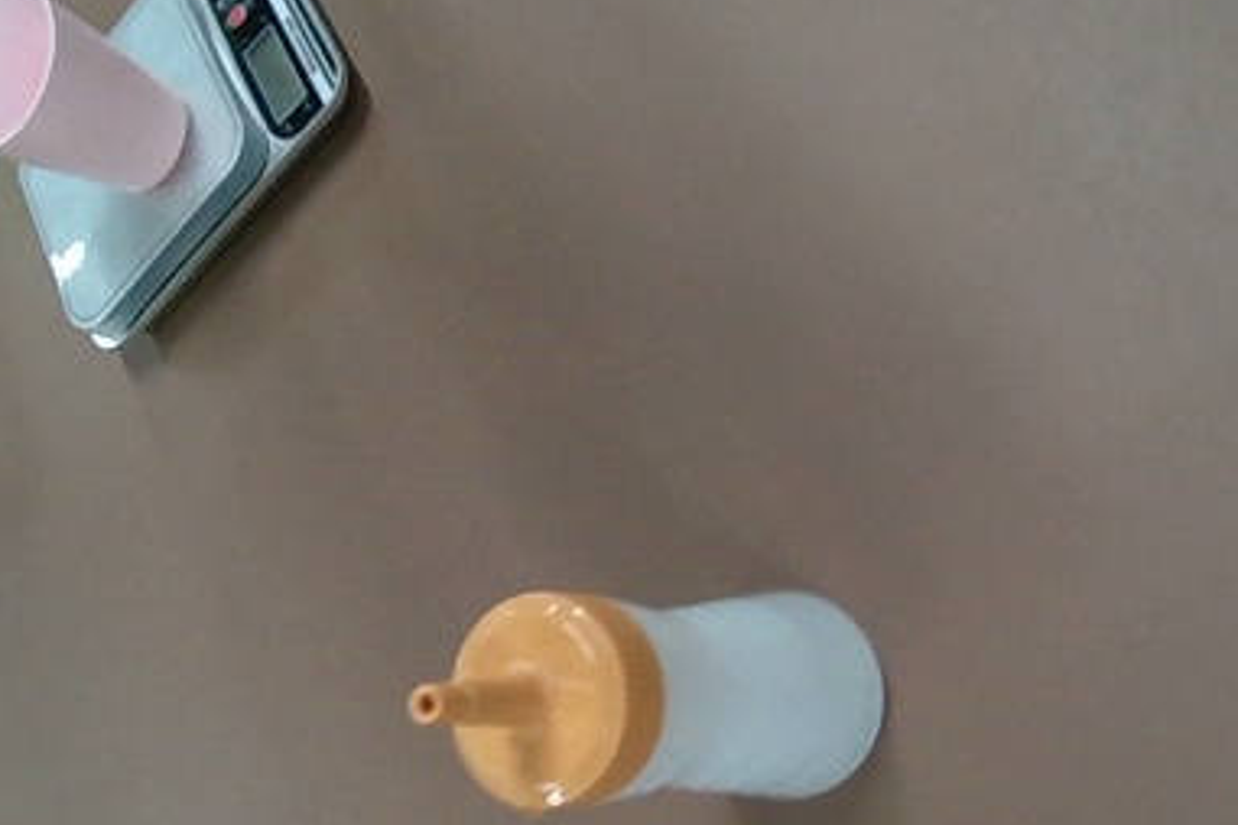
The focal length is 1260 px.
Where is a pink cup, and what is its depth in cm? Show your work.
Position in the image: (47, 95)
Edge pixels: (23, 162), (109, 41)
Size in pixels = √((109 − 23)² + (162 − 41)²) = 148 px
True size ≈ 6.9 cm
Depth = focal length × true size / size in pixels = 1260 × 6.9 / 148 = 58.7 cm
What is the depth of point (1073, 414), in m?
0.403
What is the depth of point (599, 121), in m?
0.525
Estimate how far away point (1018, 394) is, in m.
0.414
